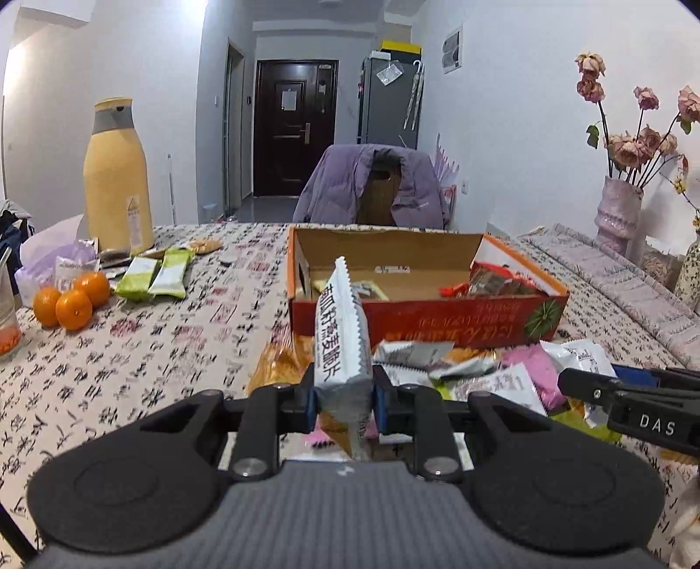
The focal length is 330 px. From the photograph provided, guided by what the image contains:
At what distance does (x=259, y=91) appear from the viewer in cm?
399.0

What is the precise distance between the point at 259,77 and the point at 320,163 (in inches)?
151.84

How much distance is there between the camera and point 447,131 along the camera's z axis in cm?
216.3

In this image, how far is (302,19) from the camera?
3314mm

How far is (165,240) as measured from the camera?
620 millimetres

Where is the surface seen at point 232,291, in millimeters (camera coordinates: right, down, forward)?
(-158, 0, 435)

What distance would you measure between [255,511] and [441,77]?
287.2 centimetres

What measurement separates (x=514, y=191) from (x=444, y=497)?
64.17 inches

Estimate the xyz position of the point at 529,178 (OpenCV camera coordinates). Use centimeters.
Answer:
(82.3, -50.7, 124.3)

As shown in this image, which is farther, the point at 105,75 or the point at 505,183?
the point at 105,75

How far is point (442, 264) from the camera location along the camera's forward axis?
541 mm

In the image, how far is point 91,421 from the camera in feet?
0.667

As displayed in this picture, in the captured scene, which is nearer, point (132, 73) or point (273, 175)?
point (132, 73)

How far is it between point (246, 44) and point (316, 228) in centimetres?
438.1

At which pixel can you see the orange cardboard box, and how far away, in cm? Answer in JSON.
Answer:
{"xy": [438, 317], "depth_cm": 30.8}

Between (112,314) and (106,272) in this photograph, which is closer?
(112,314)

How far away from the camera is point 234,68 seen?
320.3 centimetres

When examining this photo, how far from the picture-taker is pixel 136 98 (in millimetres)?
2029
